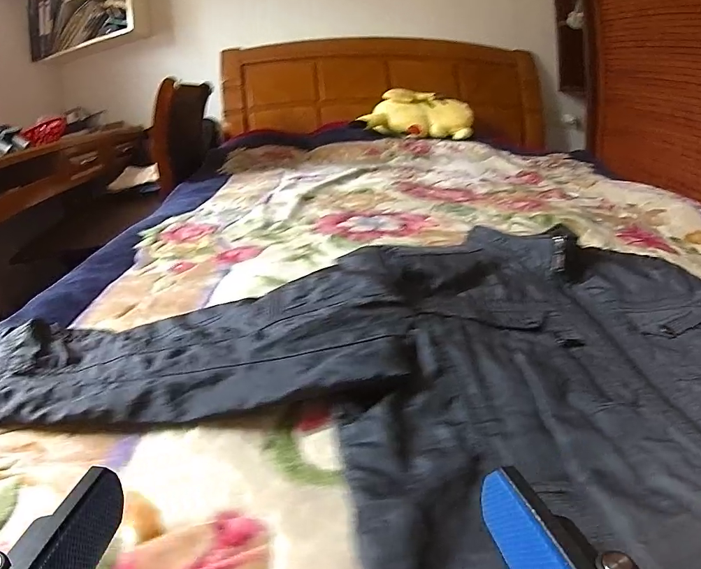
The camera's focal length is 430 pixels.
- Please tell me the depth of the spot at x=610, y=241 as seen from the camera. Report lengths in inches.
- ~25.5in
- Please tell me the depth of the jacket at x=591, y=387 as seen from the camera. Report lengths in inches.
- ~11.1in
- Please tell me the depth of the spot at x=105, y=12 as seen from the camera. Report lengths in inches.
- ~54.8in
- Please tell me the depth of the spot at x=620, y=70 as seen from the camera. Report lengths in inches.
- ~48.9in
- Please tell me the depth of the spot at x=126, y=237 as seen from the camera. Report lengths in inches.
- ~27.8in
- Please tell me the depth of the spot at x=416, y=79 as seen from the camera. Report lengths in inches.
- ~67.0in
